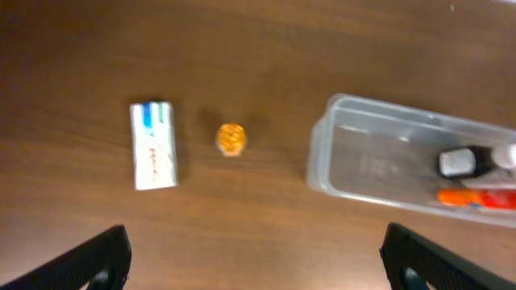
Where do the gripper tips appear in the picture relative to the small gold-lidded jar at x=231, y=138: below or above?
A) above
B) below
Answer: B
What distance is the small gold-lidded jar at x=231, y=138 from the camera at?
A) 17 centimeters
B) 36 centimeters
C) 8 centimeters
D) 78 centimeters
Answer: B
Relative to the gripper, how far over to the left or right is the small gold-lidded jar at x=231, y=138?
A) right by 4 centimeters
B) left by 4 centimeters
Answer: B
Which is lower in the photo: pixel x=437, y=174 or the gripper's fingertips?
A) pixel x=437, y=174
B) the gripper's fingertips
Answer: B
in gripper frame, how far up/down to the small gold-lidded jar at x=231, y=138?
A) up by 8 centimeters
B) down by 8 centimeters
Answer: B
